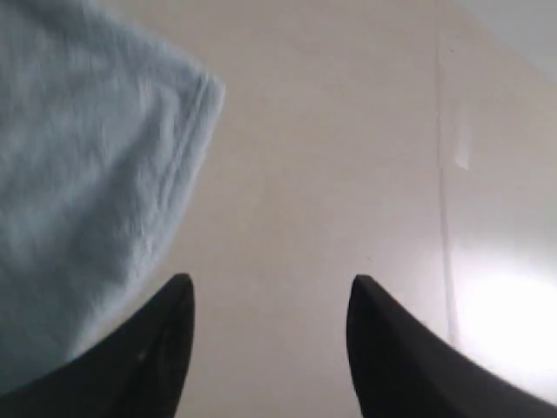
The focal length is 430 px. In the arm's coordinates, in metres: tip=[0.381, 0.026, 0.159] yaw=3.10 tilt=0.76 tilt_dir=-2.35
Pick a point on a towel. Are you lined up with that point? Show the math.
Towel: pixel (109, 113)
Going straight down, the gripper lands at: (119, 282)
Error right in the image: about -0.014 m
Error up in the image: about 0.103 m
Image right, in the arm's axes = (cos(yaw), sin(yaw)) = (cos(3.10), sin(3.10)) = (-0.999, 0.042)
Image up, in the arm's axes = (-sin(yaw), cos(yaw)) = (-0.042, -0.999)
Move = error right * image right + error up * image up = -0.014 * (-0.999, 0.042) + 0.103 * (-0.042, -0.999) = (0.010, -0.103) m
New position = tip + move = (0.381, 0.026) + (0.010, -0.103) = (0.391, -0.077) m
Length of the move = sqrt(0.010^2 + (-0.103)^2) = 0.103 m
Lined up (within 0.02 m)? 0.103 >= 0.02, so no
